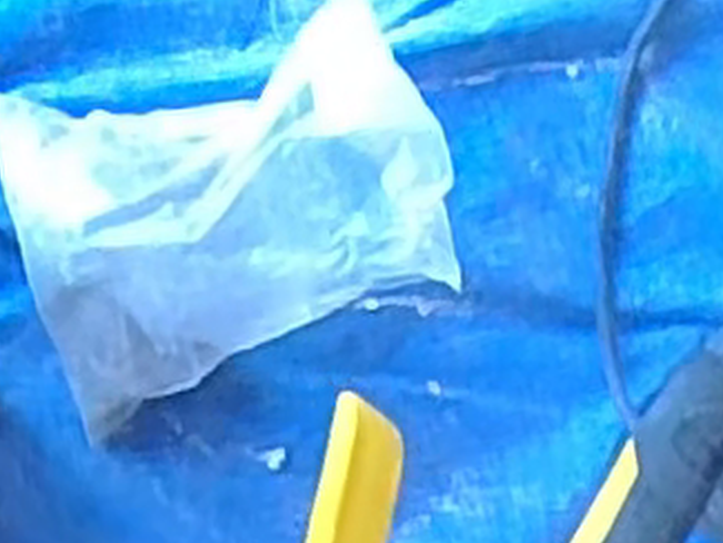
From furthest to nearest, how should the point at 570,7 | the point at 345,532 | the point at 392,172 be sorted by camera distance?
1. the point at 570,7
2. the point at 392,172
3. the point at 345,532

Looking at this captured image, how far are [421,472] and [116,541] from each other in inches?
5.47

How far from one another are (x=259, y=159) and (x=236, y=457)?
0.145 metres

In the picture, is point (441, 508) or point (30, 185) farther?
point (441, 508)

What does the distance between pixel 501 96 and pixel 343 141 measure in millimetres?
108

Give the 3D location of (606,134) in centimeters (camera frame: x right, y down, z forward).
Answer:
(10.9, -6.1, 69.7)

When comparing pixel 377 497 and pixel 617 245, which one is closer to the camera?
pixel 377 497

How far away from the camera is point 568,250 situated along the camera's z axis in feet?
2.289

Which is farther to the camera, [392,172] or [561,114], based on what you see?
[561,114]

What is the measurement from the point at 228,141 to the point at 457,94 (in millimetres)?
114

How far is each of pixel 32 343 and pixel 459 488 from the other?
20.1 centimetres

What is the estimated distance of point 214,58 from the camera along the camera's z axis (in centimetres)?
65.2

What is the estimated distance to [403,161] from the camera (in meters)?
0.602

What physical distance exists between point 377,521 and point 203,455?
266 millimetres

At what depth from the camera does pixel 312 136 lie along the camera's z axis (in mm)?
607

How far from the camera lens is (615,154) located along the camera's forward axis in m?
0.699

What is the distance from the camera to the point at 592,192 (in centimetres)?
69.8

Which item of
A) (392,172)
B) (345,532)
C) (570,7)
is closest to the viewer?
(345,532)

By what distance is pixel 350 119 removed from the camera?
60.4cm

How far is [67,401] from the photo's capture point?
0.656 metres

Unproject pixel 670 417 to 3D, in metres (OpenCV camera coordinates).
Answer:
(0.068, 0.032, 0.343)

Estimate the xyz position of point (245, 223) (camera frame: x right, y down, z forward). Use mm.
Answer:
(-46, -19, 613)

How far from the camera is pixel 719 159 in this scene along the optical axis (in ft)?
2.331
